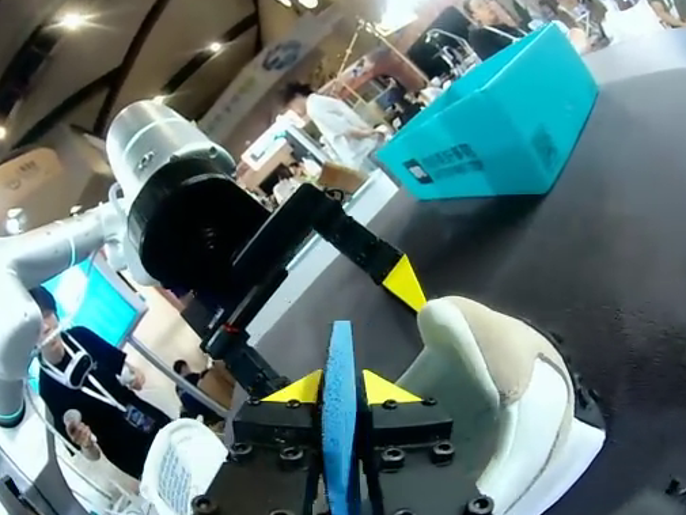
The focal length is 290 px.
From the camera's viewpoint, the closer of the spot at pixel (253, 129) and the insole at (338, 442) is the insole at (338, 442).
